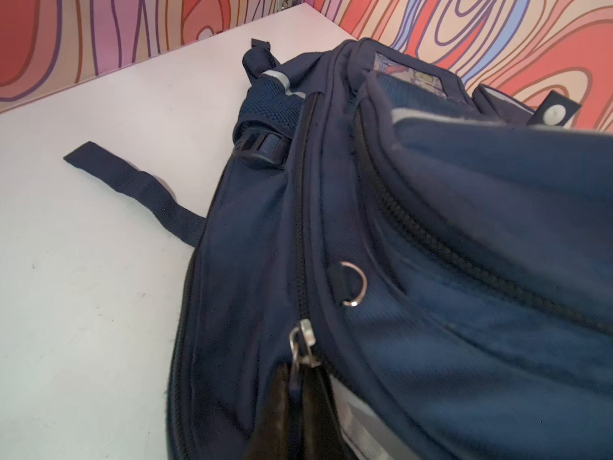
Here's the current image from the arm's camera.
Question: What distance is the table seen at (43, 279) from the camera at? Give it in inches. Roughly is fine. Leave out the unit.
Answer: 6

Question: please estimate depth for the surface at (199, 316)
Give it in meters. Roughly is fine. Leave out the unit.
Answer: 0.15

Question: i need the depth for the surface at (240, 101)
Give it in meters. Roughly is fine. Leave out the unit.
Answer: 0.29

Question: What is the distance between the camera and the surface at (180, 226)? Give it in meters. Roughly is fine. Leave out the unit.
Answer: 0.20

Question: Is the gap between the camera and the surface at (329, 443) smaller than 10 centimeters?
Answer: Yes

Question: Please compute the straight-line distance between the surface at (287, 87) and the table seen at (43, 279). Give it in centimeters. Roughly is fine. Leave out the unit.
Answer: 22

